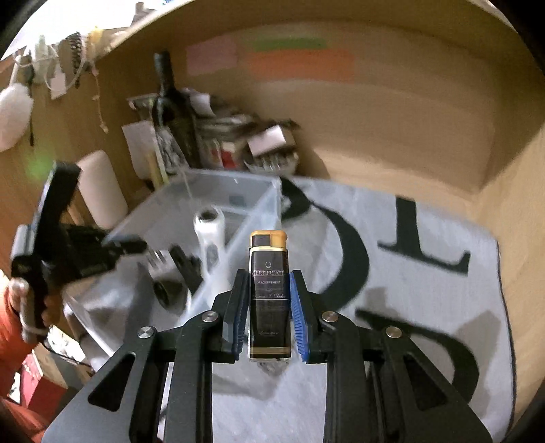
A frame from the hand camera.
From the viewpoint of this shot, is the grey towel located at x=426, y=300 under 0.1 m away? No
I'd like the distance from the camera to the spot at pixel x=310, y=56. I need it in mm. 293
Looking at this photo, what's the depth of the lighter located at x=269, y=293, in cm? 11.2
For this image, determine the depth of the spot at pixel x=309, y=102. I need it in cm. 35.7
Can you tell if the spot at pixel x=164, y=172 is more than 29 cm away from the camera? Yes
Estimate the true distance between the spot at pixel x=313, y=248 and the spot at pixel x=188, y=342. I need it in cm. 22.8
